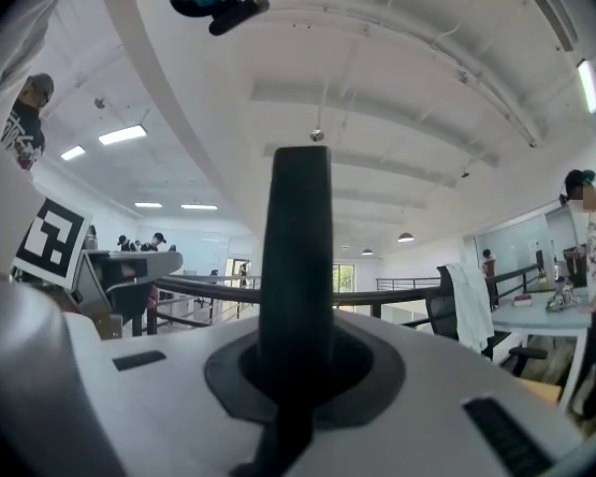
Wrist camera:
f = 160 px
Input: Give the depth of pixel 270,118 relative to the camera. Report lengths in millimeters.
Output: 2391
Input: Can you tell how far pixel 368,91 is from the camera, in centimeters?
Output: 169.8
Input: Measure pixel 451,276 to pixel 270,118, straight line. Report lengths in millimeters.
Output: 3167
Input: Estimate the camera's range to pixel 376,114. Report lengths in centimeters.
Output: 195.2
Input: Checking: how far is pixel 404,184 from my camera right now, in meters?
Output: 3.865
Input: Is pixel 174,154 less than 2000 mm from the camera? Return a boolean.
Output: False
